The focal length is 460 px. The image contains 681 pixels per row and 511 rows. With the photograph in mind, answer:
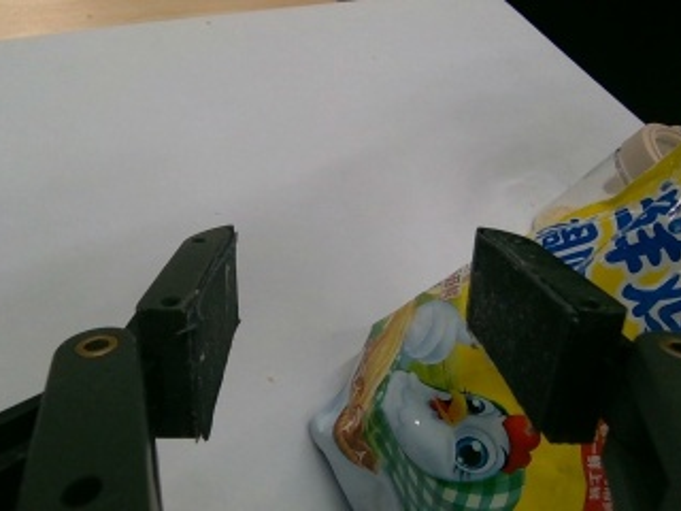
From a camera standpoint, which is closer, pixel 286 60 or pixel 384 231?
pixel 384 231

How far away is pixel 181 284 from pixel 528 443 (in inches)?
4.33

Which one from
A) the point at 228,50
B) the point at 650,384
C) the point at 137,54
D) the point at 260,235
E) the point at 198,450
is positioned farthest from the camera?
the point at 228,50

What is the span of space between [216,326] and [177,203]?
0.572 ft

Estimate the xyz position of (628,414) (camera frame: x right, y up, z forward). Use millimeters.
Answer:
(42, -23, 70)

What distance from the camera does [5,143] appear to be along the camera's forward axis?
0.724 ft

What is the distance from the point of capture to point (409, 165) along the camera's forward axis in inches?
13.46

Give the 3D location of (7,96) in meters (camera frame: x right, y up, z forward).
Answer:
(-0.181, 0.087, 0.236)

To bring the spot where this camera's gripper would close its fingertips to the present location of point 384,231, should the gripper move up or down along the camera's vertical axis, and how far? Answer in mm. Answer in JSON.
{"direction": "up", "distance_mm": 22}

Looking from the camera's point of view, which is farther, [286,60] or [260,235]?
[286,60]

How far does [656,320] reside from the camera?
0.415 feet

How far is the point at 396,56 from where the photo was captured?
41.9 cm

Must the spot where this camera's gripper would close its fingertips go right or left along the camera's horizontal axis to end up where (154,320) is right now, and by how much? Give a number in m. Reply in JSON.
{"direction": "left", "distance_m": 0.032}

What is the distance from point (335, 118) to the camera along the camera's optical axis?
1.104ft

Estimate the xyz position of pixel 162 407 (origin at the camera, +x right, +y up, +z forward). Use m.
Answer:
(-0.029, -0.025, 0.074)

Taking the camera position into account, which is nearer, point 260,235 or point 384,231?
point 260,235

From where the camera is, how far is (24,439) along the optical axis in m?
0.063

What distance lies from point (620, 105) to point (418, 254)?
403mm

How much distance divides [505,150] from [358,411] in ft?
0.989

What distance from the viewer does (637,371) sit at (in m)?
0.069

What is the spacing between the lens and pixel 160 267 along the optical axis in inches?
8.65

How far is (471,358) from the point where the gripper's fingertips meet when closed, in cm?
6.1

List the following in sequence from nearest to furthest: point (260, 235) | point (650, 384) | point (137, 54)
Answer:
point (650, 384), point (260, 235), point (137, 54)

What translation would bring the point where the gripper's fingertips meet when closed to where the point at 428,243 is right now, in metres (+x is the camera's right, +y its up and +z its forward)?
(0.054, 0.014, 0.192)

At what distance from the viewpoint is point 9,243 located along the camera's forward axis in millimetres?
195

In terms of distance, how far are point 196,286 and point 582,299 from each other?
6.4cm

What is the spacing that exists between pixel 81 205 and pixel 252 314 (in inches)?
3.97
